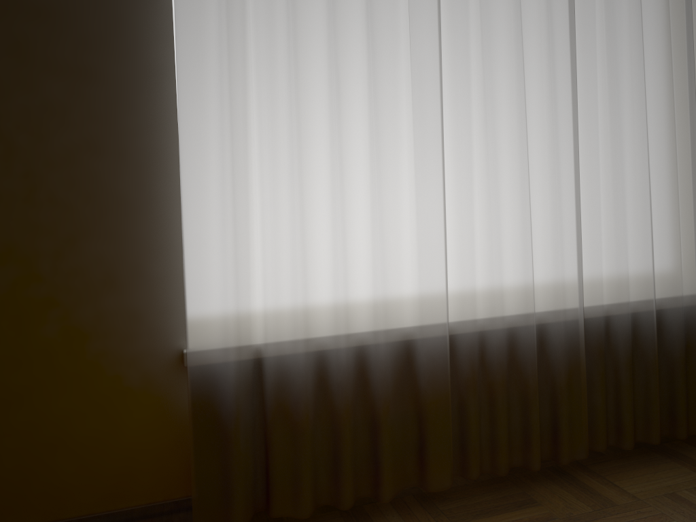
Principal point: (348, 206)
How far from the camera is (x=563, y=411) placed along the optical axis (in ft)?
5.80

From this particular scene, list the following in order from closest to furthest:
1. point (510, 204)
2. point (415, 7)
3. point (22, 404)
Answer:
point (22, 404) → point (415, 7) → point (510, 204)

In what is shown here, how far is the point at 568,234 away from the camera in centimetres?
180

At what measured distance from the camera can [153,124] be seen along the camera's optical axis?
1.53 meters

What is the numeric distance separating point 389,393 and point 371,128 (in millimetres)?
708

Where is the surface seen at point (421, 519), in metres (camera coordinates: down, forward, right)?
(0.82, 1.57, 0.19)

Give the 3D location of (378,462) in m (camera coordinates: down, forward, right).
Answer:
(0.68, 1.60, 0.08)

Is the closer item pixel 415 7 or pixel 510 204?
pixel 415 7

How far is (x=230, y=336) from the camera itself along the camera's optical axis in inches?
58.0

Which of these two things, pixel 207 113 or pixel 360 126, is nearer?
pixel 207 113

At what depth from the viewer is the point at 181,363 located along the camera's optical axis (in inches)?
61.1

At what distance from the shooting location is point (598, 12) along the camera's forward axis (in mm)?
1867

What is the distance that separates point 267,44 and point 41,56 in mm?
546

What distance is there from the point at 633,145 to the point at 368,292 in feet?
3.23

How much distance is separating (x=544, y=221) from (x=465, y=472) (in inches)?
29.9

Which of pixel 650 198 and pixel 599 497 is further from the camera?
pixel 650 198

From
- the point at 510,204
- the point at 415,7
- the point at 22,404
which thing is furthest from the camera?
the point at 510,204

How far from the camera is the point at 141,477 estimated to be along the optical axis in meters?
1.52

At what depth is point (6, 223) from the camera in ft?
4.70

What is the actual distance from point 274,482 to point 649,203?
4.51 feet

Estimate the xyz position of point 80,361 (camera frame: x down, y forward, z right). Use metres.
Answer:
(0.38, 1.48, -0.66)

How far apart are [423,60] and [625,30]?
0.73 meters

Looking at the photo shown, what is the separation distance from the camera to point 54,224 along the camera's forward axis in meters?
1.46
